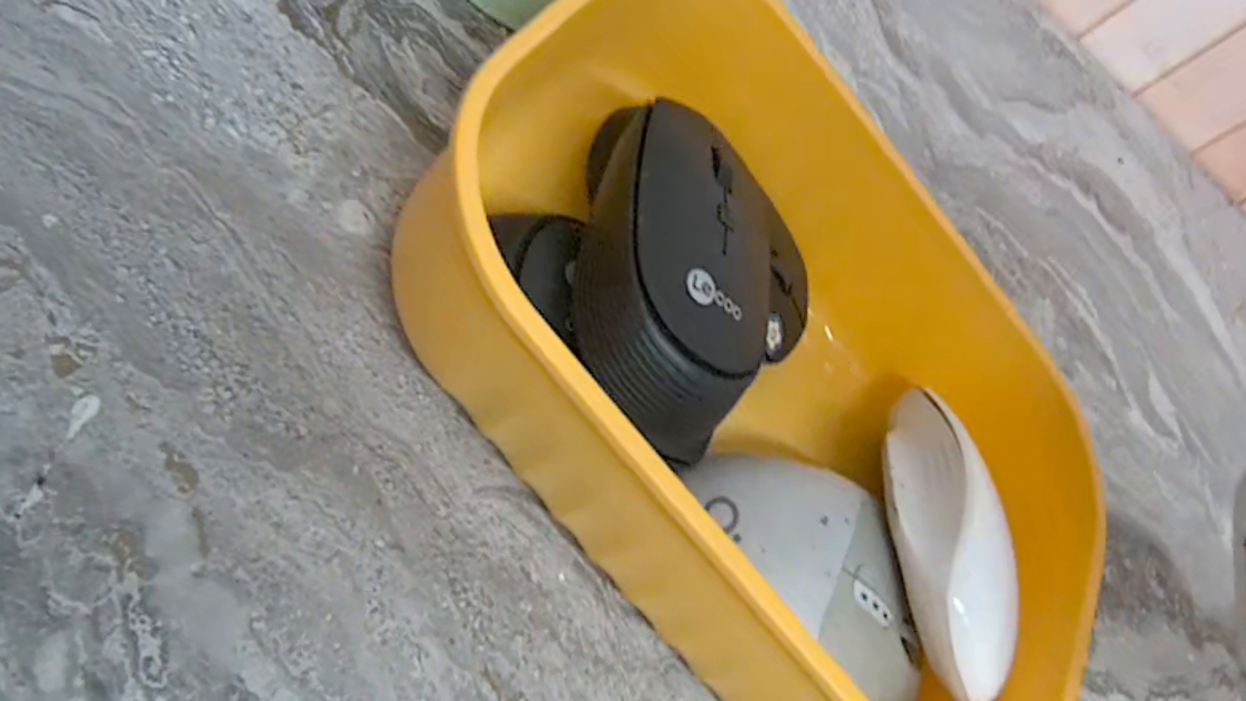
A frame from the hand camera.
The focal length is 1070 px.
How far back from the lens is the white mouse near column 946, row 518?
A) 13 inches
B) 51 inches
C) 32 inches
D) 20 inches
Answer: A
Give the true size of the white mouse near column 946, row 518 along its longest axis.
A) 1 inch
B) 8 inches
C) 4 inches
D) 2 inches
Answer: C
